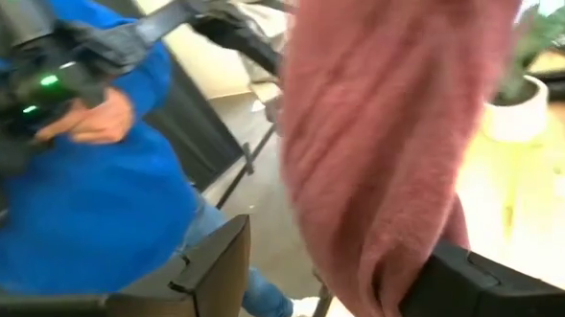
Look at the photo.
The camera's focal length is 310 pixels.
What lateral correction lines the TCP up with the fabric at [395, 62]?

right by 16 millimetres

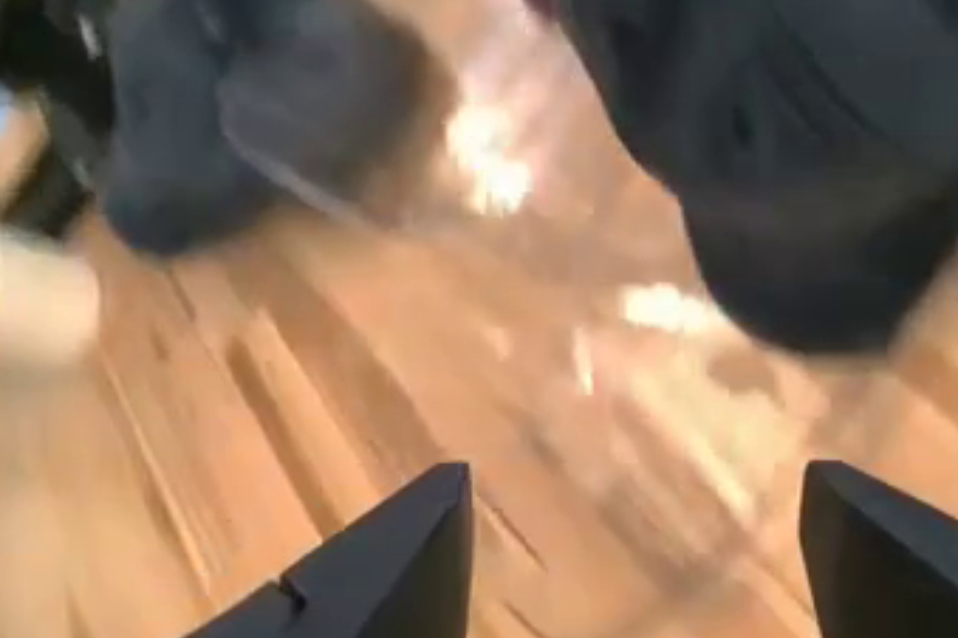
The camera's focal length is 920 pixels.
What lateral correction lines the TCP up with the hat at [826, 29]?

right by 46 millimetres

